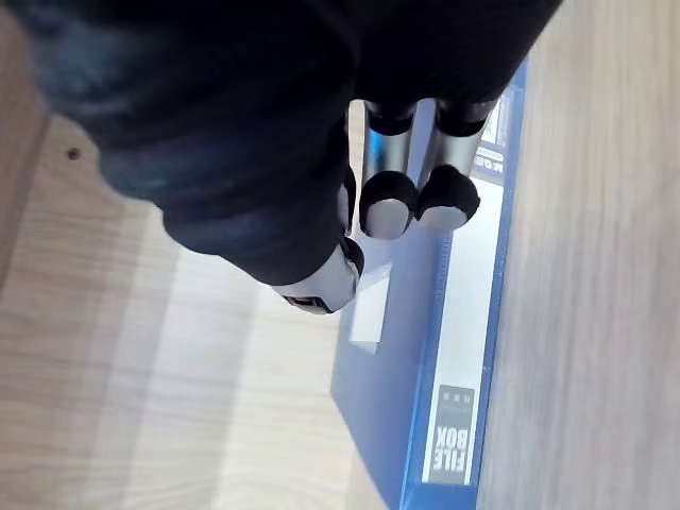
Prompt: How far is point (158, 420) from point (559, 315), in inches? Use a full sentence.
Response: The segment joining point (158, 420) and point (559, 315) has a length of 14.4 in.

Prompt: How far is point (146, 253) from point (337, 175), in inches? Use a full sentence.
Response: The segment joining point (146, 253) and point (337, 175) has a length of 13.2 in.

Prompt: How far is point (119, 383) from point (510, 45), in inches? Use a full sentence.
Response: The segment joining point (119, 383) and point (510, 45) has a length of 15.9 in.

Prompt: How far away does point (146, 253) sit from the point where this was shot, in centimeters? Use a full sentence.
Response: Point (146, 253) lies at roughly 34.6 cm from the camera.

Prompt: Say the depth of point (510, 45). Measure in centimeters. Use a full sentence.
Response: Point (510, 45) appears at a camera distance of 6.5 cm.

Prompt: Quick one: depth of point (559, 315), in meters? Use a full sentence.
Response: In this image, the depth of point (559, 315) is roughly 0.140 m.

